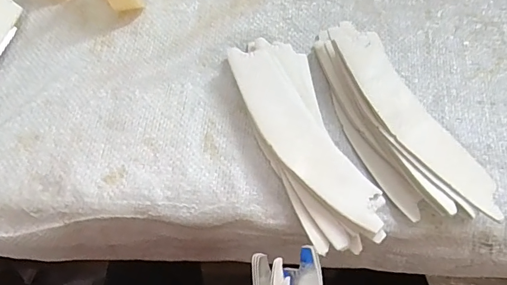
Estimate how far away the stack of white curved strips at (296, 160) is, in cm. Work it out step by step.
Edge pixels: (249, 43), (361, 252)
Real size ~ 16.4 cm
Size in the image = sqrt((361 - 249)**2 + (252 - 43)**2) = 237 px
Focal length ~ 410 px
Depth = focal length * real size / size in the image = 410 * 16.4 / 237 = 28.4 cm
